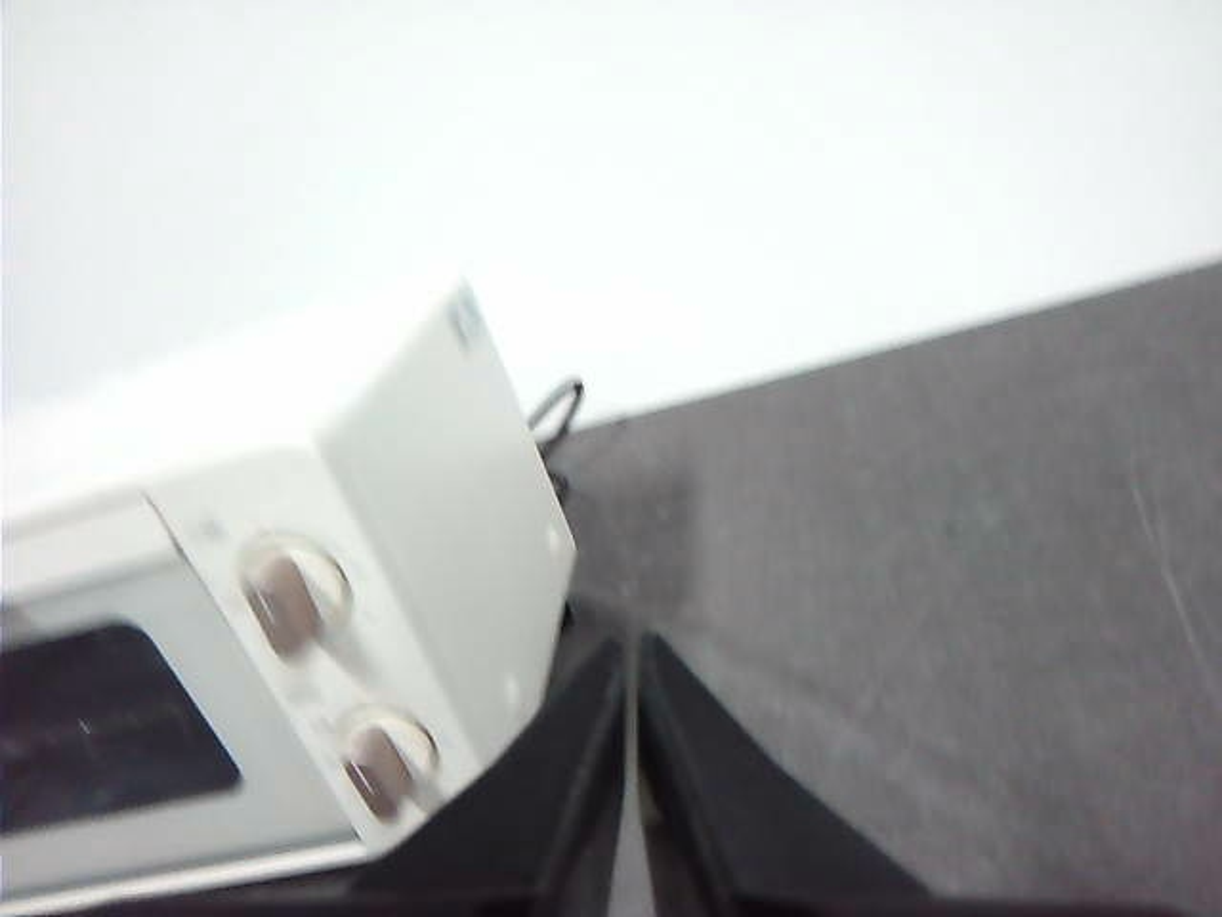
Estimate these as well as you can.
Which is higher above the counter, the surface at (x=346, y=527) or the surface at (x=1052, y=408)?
the surface at (x=346, y=527)
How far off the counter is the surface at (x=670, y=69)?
26.1 cm
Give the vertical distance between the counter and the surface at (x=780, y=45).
25.2 cm
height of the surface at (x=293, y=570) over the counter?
16.2 cm
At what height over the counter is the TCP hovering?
20.1 cm
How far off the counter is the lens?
27.5 cm
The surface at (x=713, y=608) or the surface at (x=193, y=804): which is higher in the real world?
the surface at (x=193, y=804)
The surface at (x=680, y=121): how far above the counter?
22.5 cm
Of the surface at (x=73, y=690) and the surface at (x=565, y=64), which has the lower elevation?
the surface at (x=73, y=690)
